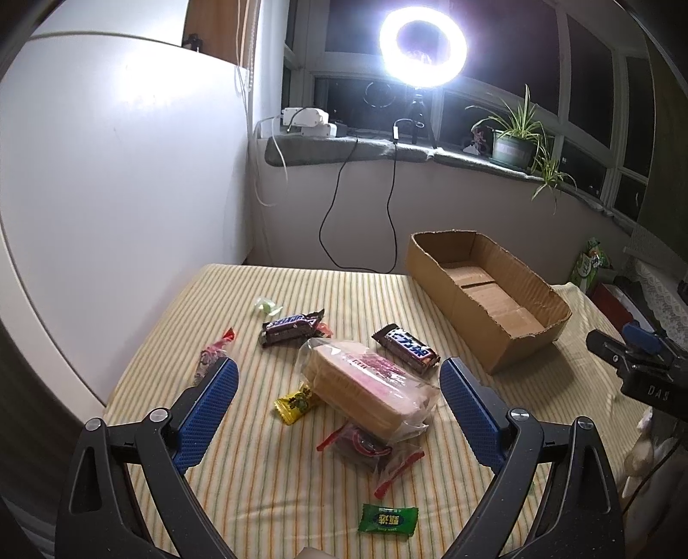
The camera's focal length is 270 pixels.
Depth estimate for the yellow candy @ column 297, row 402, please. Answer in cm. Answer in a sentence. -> Looking through the camera, the yellow candy @ column 297, row 402 is about 22.4 centimetres away.
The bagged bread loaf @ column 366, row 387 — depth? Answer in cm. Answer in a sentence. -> Seen from the camera, the bagged bread loaf @ column 366, row 387 lies at a depth of 18.6 centimetres.
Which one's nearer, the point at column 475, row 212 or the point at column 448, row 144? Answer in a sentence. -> Looking at the point at column 475, row 212 and the point at column 448, row 144, what sits nearer the lens is the point at column 475, row 212.
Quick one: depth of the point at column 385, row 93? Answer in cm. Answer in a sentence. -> Looking through the camera, the point at column 385, row 93 is about 109.9 centimetres away.
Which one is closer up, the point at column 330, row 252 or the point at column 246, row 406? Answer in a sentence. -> In this photo, of the point at column 330, row 252 and the point at column 246, row 406, the one closer to the camera is the point at column 246, row 406.
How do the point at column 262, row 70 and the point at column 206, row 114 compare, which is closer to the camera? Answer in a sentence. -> From the camera's viewpoint, the closer of the point at column 262, row 70 and the point at column 206, row 114 is the point at column 206, row 114.
